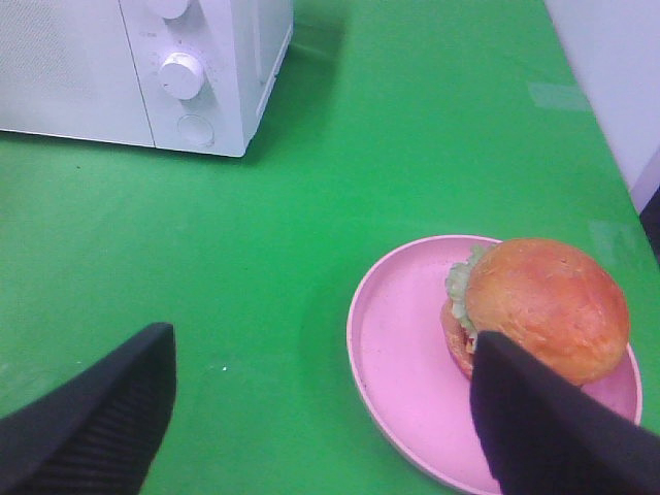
is the gripper right of the burger
[1] Yes [2] No
2
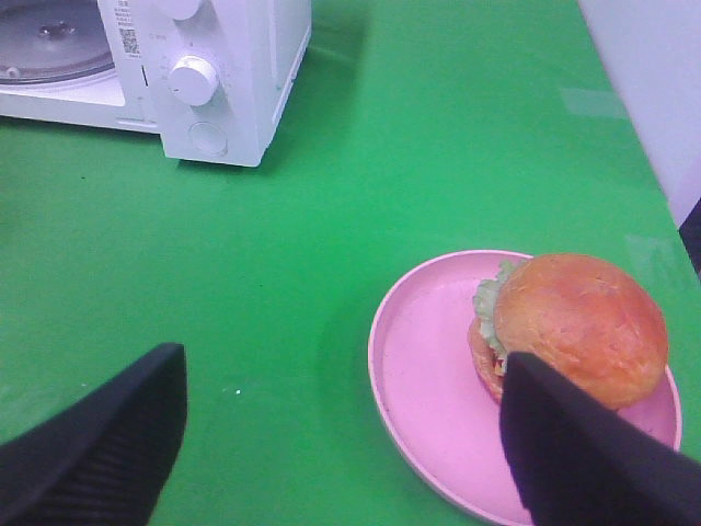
is the gripper right of the burger
[1] Yes [2] No
2
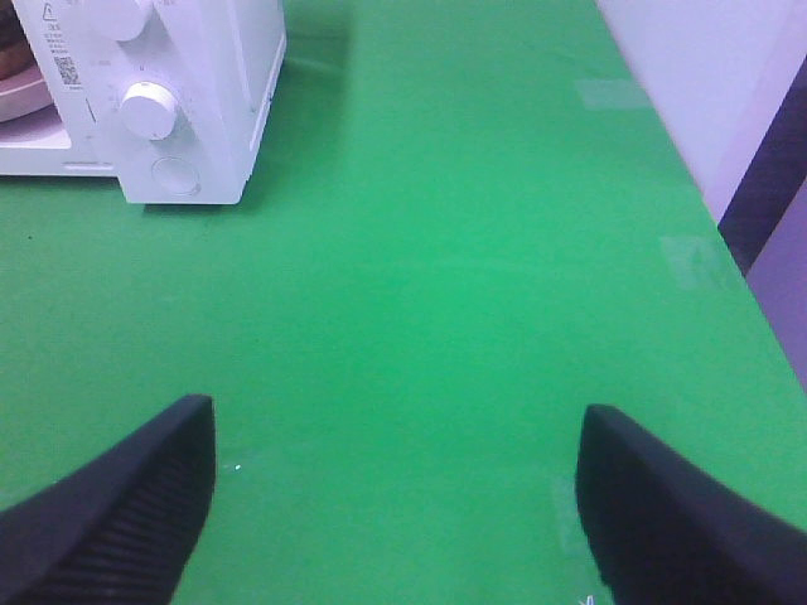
is the gripper right of the microwave at (203, 87)
[1] Yes [2] No
1
